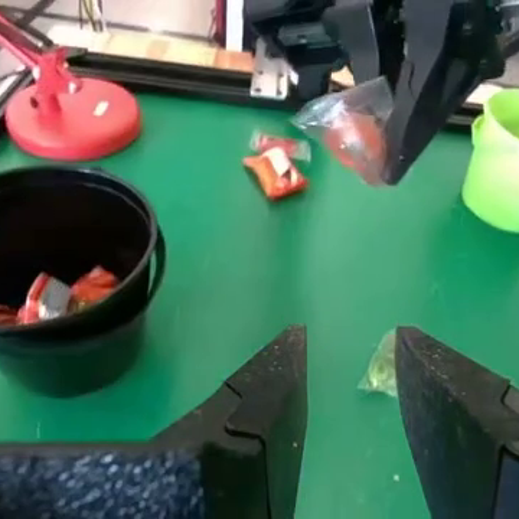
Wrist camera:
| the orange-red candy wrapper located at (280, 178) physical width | 4.7 cm |
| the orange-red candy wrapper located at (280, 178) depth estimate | 53.1 cm |
